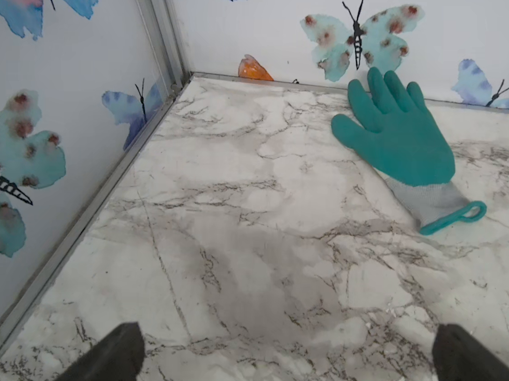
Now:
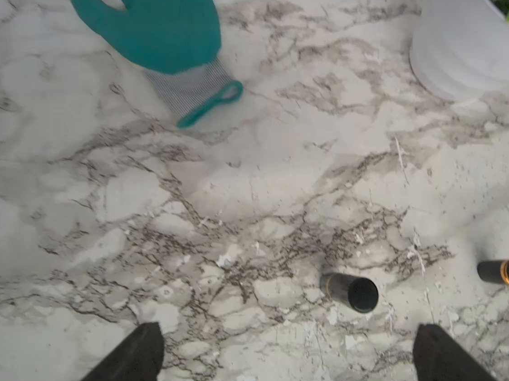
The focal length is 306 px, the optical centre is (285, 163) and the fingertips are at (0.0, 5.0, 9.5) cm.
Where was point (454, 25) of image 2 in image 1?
out of view
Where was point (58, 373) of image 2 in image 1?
out of view
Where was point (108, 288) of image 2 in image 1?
out of view
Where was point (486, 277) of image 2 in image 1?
out of view
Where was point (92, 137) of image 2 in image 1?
[338, 225]
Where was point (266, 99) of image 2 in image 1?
[506, 227]
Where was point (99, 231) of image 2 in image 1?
[341, 315]
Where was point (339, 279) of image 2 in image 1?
out of view
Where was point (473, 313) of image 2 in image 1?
out of view
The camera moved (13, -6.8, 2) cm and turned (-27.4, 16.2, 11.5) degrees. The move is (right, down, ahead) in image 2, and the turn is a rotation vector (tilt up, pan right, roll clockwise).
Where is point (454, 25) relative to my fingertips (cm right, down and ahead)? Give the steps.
Match in image 1: out of view, so can't triangulate
Estimated depth ≈ 23.9 cm
Right of the camera ≈ 13.2 cm
Down from the camera ≈ -10.2 cm
Offset = (right, down, depth) − fingertips = (13.2, -10.2, 23.9) − (0.0, 5.0, 9.5) = (13.2, -15.2, 14.4) cm
Between the fingers? no
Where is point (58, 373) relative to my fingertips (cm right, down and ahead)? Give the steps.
Match in image 1: out of view, so can't triangulate
Estimated depth ≈ 22.0 cm
Right of the camera ≈ -16.5 cm
Down from the camera ≈ 14.2 cm
Offset = (right, down, depth) − fingertips = (-16.5, 14.2, 22.0) − (0.0, 5.0, 9.5) = (-16.5, 9.2, 12.5) cm
Between the fingers? no
